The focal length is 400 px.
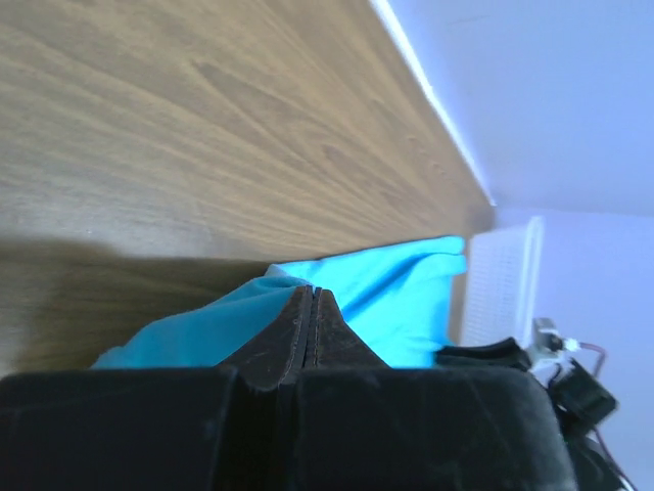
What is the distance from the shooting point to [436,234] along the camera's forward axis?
0.569 metres

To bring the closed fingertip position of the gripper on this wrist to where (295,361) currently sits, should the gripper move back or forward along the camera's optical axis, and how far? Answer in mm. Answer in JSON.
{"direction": "back", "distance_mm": 69}

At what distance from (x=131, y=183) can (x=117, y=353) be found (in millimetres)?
74

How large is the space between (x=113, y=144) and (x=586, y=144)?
0.640 metres

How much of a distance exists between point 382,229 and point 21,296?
315mm

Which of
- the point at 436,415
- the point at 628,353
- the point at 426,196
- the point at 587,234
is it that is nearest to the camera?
the point at 436,415

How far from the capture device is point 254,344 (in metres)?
0.090

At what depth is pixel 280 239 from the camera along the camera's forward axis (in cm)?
27.1

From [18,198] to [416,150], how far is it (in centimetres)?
39.8

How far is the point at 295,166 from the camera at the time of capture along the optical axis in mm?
276

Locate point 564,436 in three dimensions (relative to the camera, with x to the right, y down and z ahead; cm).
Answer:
(33.3, 26.2, 56.1)

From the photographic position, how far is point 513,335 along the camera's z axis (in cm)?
68.5

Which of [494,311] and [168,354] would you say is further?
[494,311]

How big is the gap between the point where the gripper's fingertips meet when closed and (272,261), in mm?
122

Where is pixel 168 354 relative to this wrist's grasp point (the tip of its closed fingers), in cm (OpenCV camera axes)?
(-6.1, 2.6, 1.4)

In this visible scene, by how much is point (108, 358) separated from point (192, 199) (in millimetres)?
84

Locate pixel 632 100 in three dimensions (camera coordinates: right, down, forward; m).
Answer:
(0.352, -0.175, 0.461)

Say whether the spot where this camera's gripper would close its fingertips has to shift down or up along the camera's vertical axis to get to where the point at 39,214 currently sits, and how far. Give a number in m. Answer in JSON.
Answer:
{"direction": "up", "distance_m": 0.030}

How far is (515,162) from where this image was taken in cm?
69.7

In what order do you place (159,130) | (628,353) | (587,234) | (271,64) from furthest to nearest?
(587,234)
(628,353)
(271,64)
(159,130)

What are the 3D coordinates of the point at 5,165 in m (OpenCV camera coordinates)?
(-0.113, -0.030, 0.137)

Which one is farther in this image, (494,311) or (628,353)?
(628,353)

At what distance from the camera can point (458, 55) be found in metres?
0.435

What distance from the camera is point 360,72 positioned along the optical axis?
33.4cm

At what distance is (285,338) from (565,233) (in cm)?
97.8

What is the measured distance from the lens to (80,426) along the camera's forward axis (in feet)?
0.101

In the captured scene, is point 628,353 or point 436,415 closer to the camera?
point 436,415
